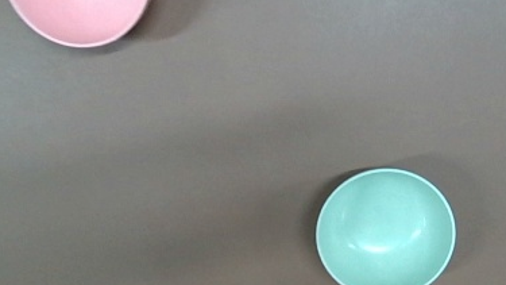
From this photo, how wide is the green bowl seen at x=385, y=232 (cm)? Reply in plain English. Best guess: 13.5 centimeters.
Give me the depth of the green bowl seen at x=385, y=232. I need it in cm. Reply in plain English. Maybe 55.7 centimeters.
